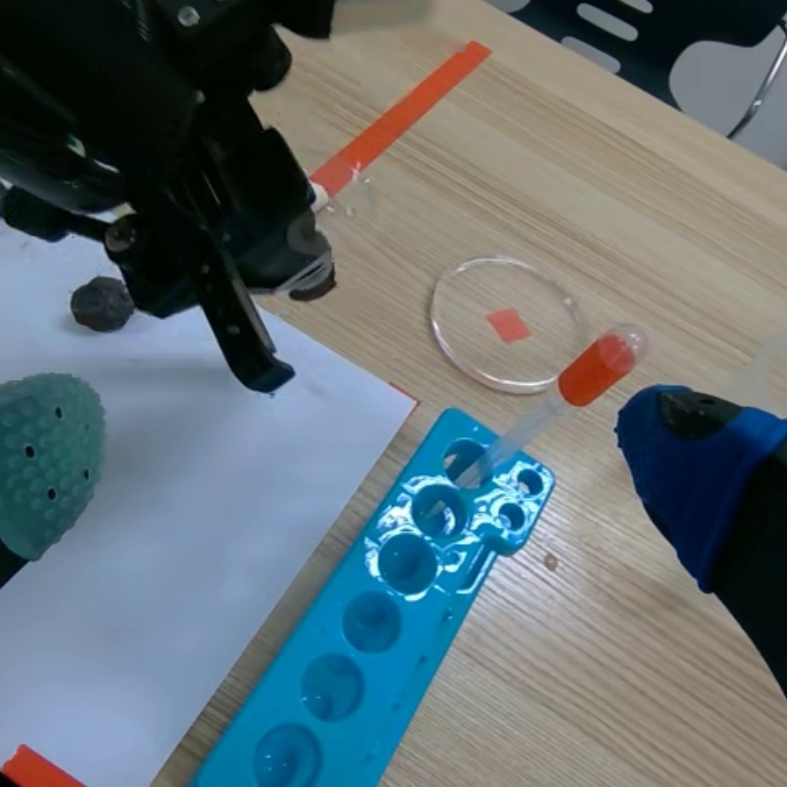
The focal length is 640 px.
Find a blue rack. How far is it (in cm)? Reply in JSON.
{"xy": [323, 720], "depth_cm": 18.1}
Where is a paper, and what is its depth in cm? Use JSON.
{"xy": [97, 655], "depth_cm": 23.7}
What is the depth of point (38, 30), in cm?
12.7
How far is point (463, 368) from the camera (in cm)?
34.5
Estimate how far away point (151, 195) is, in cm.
15.9
